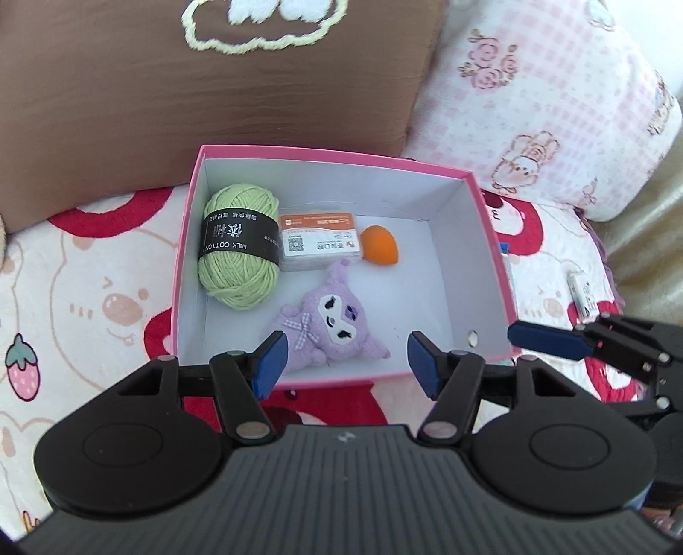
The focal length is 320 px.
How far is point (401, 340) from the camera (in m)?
0.335
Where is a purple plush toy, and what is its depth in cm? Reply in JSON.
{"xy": [326, 324], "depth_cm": 28.5}
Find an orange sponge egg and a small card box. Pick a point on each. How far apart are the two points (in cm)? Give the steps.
Orange sponge egg: at (379, 245), depth: about 34.3 cm
Small card box: at (318, 243), depth: about 32.3 cm
Difference across the image: about 6.4 cm
Depth difference = 34.3 - 32.3 = 2.0 cm
Total distance = sqrt(difference across the image^2 + depth difference^2) = sqrt(6.4^2 + 2.0^2) = 6.7 cm
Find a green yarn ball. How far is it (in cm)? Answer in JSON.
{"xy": [239, 245], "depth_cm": 25.9}
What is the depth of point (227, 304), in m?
0.280
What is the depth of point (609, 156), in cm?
40.6
